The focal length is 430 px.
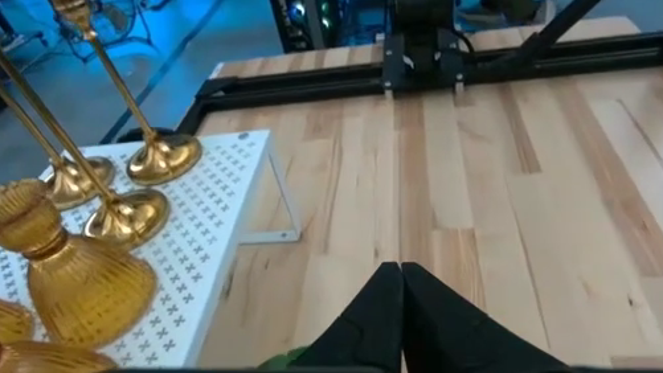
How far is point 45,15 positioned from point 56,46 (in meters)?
0.651

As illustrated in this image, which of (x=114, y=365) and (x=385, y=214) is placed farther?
(x=385, y=214)

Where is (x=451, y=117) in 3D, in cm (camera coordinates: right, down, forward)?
(17.6, -10.1, 62.1)

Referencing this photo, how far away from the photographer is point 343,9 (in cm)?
318.3

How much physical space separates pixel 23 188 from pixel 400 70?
554 millimetres

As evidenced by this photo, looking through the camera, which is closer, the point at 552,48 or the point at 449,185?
the point at 449,185

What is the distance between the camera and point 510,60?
653mm

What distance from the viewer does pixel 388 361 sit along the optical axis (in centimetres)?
5.9

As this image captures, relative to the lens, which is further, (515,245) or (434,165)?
(434,165)

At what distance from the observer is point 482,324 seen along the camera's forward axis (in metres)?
0.069

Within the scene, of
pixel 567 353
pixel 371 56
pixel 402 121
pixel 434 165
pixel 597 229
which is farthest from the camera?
pixel 371 56

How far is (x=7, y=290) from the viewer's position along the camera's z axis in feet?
1.040

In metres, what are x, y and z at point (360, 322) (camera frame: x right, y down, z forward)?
(0.005, 0.023, 0.071)

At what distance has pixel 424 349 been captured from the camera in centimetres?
7.8

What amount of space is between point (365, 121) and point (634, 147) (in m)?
0.357

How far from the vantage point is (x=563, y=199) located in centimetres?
45.5

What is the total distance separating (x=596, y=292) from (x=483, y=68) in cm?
41.0

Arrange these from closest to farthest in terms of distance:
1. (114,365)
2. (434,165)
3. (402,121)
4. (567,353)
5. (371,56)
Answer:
(114,365) < (567,353) < (434,165) < (402,121) < (371,56)

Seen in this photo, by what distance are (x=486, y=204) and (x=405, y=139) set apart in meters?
0.168

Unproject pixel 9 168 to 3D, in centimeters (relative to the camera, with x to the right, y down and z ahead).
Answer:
(-199.5, -10.7, 280.7)

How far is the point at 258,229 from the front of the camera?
0.521m

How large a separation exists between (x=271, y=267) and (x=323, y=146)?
8.79 inches

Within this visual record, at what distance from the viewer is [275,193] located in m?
0.566
